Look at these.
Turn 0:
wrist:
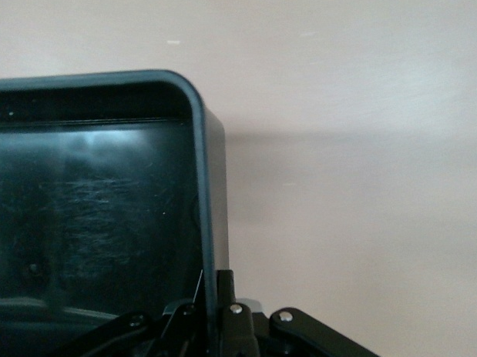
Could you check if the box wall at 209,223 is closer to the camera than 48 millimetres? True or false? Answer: false
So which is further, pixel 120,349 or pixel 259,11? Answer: pixel 259,11
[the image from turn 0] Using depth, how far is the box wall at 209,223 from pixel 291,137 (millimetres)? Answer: 225 millimetres
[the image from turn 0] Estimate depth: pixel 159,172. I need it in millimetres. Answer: 215 millimetres
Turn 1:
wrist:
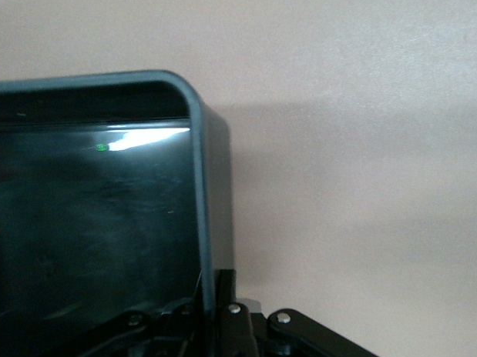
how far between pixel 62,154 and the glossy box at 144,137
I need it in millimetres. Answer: 63 millimetres
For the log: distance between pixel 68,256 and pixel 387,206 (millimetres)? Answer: 241 millimetres
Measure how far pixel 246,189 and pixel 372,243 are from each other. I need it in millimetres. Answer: 100 millimetres
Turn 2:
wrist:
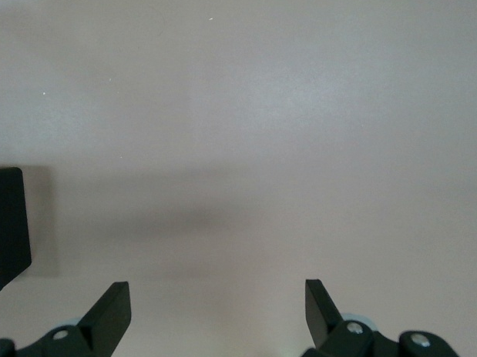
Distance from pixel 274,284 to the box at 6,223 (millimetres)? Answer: 551 millimetres
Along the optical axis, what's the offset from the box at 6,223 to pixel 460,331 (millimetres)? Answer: 86 millimetres
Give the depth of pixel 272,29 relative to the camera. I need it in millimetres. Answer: 558 millimetres
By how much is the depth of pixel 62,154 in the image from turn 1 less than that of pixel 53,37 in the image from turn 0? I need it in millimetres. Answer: 115 millimetres
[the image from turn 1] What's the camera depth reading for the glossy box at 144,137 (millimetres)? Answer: 206 millimetres
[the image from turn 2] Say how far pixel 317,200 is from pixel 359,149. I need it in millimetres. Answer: 133 millimetres
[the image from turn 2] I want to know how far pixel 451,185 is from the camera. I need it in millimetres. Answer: 598 millimetres
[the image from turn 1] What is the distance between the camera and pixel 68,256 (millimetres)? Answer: 228 millimetres
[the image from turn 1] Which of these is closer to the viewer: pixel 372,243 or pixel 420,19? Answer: pixel 420,19
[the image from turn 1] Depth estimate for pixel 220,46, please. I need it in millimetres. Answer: 203 millimetres
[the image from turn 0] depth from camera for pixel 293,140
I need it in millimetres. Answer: 320 millimetres
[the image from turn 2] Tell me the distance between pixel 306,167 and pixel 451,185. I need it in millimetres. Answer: 295 millimetres
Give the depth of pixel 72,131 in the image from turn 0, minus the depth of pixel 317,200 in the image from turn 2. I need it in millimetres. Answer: -402 millimetres
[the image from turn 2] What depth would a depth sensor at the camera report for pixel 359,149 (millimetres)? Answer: 592 millimetres
